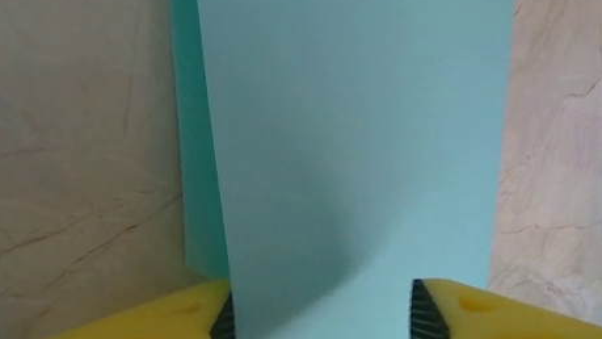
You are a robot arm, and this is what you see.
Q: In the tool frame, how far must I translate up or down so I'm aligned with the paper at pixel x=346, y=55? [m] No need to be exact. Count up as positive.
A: 0.04
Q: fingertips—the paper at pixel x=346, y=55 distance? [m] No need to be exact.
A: 0.05
